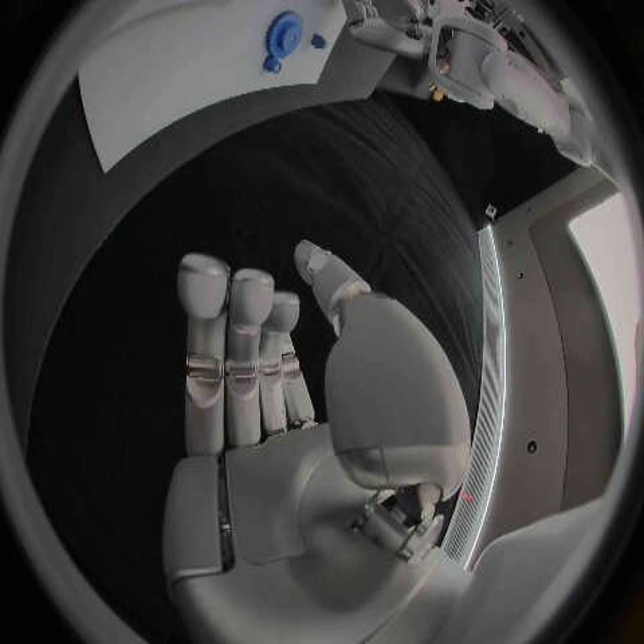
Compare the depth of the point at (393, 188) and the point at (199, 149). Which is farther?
the point at (393, 188)
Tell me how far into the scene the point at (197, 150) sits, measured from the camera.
18.0 centimeters
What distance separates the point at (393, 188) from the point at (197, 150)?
125.2 centimeters
